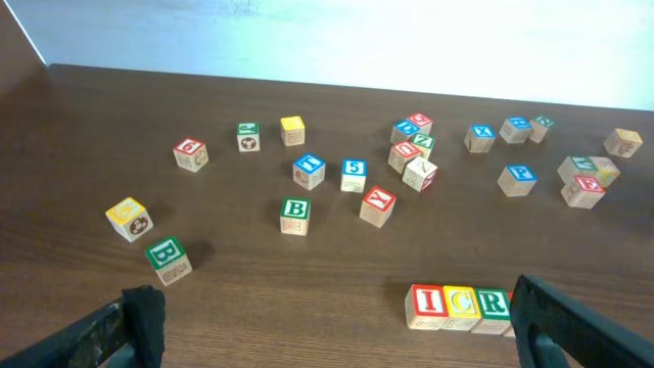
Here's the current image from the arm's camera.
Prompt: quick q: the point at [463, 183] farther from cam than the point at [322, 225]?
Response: Yes

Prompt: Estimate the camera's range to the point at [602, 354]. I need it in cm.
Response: 6.0 cm

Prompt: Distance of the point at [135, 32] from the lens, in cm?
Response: 58.4 cm

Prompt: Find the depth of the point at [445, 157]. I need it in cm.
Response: 49.9 cm

